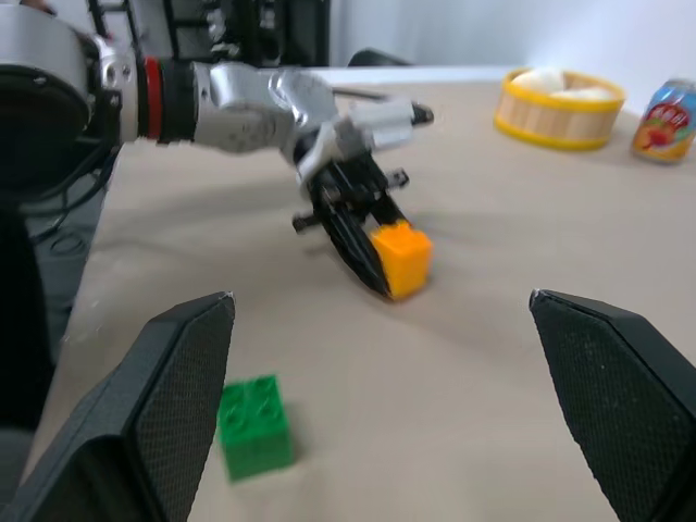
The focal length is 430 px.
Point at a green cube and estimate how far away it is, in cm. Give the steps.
Position in the image: (252, 425)
Endpoints: (241, 380), (264, 472)
Size in the image = √((264 - 241)² + (472 - 380)²) = 95 px
Actual size ≈ 4.4 cm
Distance = focal length × actual size / size in the image = 430 × 4.4 / 95 = 19.9 cm
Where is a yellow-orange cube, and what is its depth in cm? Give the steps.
Position in the image: (401, 258)
Endpoints: (395, 224), (417, 291)
Size in the image = √((417 - 395)² + (291 - 224)²) = 71 px
Actual size ≈ 5.1 cm
Distance = focal length × actual size / size in the image = 430 × 5.1 / 71 = 30.9 cm
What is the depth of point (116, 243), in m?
0.340
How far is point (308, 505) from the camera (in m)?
0.192
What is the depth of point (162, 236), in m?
0.350
